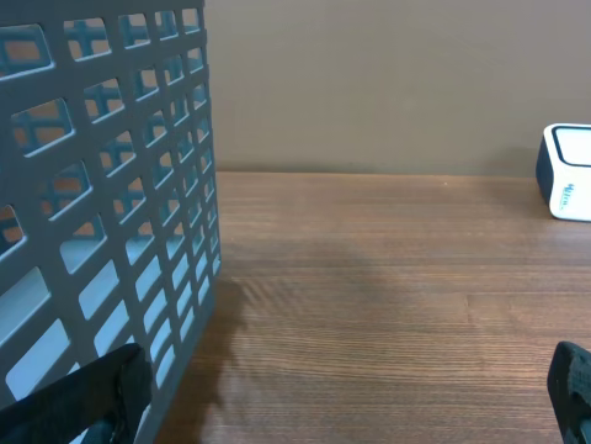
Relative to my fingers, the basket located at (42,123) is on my left.
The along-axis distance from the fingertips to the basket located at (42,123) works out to 27 centimetres.
